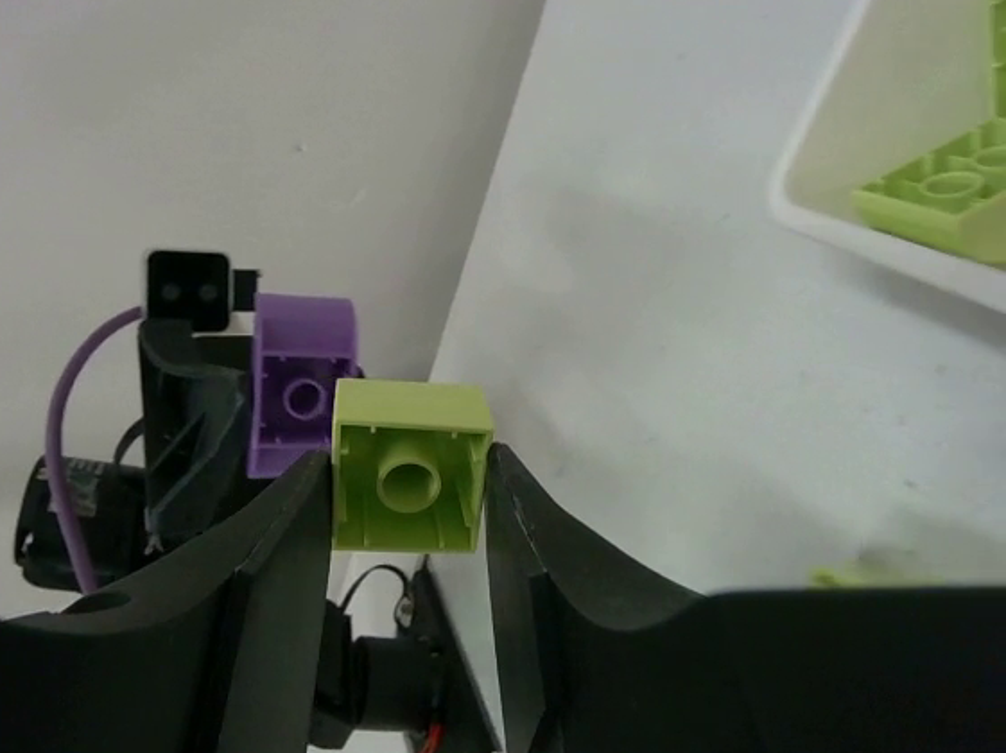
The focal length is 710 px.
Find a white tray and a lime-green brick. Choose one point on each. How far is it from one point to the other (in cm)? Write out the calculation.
White tray: at (904, 85), depth ≈ 19.2 cm
Lime-green brick: at (409, 440), depth ≈ 14.1 cm
Offset across the image ≈ 16.2 cm
Depth offset = 19.2 − 14.1 = 5.1 cm
Total distance = √(offset across the image² + depth offset²) = √(16.2² + 5.1²) = 17.0 cm
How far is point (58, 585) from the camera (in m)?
0.356
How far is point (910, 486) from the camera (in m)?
0.213
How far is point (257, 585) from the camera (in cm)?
8.2
